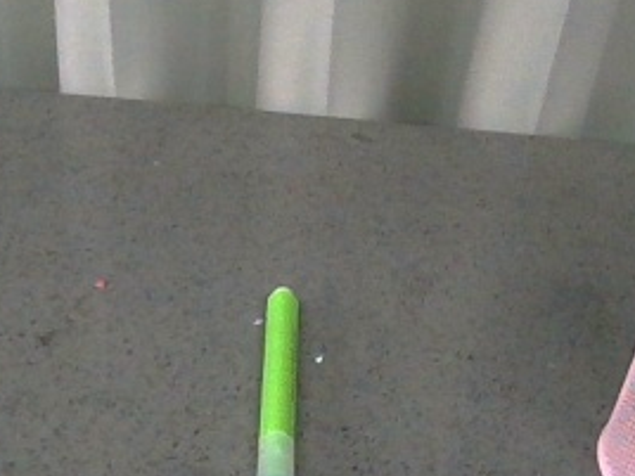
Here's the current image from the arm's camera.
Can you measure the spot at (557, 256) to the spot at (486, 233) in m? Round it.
Approximately 0.04 metres
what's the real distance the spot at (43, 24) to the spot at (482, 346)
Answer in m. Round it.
Approximately 0.39 metres
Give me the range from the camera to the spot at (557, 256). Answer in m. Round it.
Approximately 0.56 metres
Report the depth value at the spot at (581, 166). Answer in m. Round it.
Approximately 0.65 metres
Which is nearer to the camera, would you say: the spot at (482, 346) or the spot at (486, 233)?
The spot at (482, 346)
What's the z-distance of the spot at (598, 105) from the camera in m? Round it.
Approximately 0.69 metres
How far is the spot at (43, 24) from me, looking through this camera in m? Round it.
Approximately 0.66 metres
